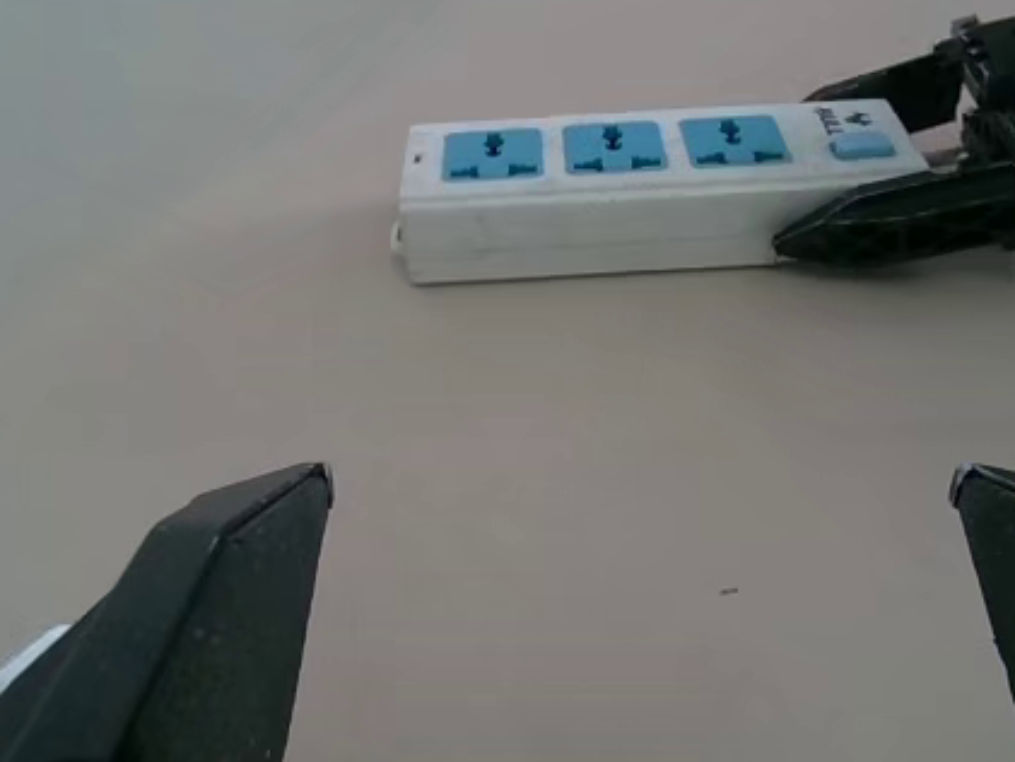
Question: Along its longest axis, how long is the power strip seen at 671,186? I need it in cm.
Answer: I'd say 16.2cm.

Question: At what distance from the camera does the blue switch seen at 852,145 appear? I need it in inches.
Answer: Approximately 12.7in.

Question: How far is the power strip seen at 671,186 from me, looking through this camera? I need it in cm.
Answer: 31.8cm from the camera.

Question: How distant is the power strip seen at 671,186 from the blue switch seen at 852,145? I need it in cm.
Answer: Best guess: 6.4cm.

